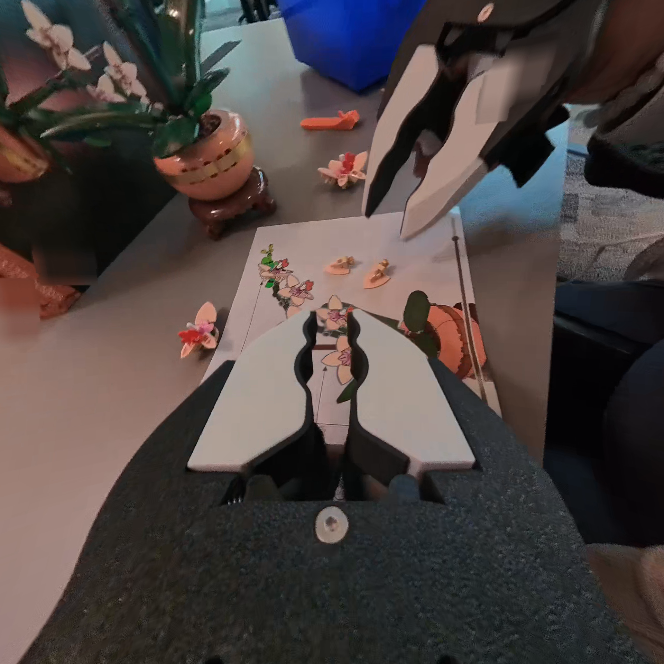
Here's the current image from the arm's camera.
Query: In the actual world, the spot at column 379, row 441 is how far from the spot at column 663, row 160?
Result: The distance is about 39.0 cm.
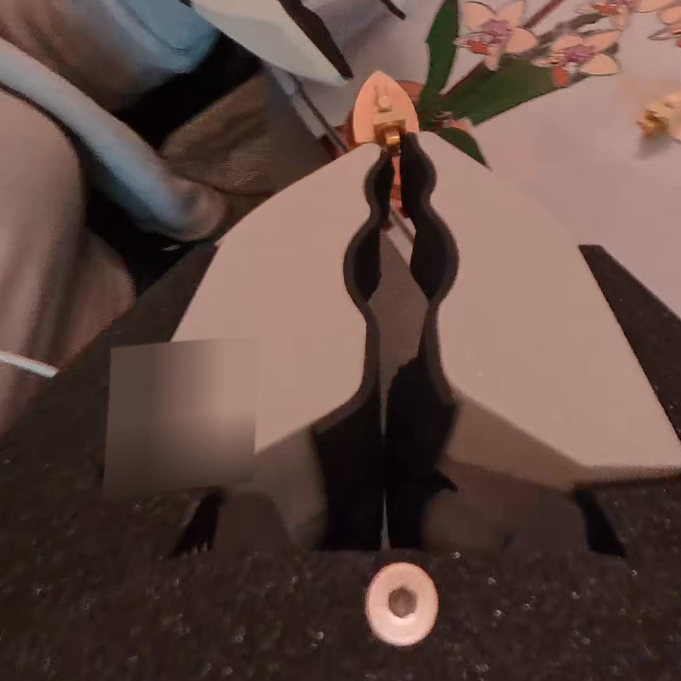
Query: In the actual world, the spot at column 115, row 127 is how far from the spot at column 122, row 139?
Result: The distance is about 0.6 cm.
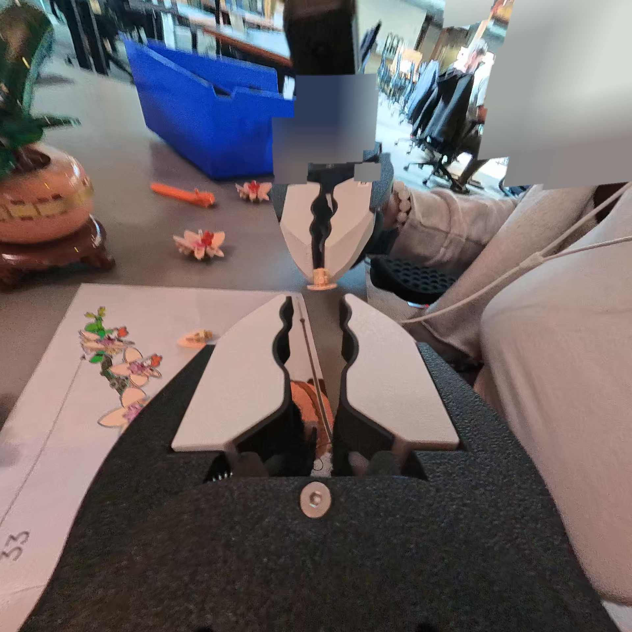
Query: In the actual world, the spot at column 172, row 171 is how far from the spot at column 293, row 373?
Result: The distance is about 34.3 cm.
